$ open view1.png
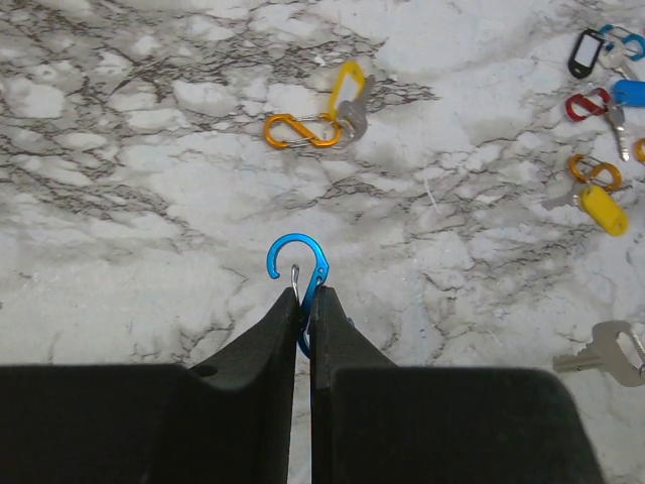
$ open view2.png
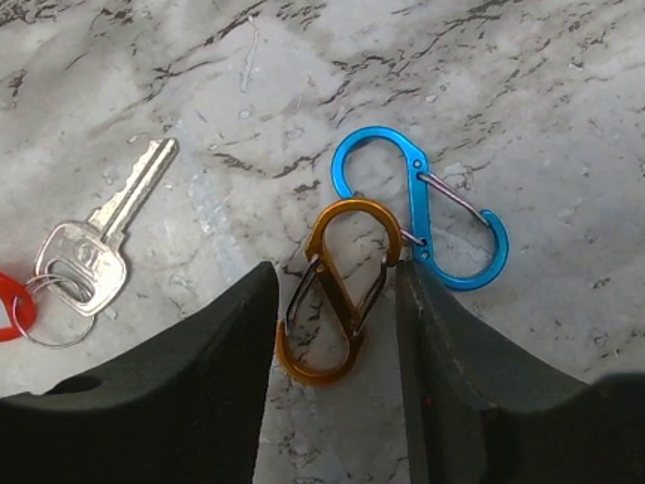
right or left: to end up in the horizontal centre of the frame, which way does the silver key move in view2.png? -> right
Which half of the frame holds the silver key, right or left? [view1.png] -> right
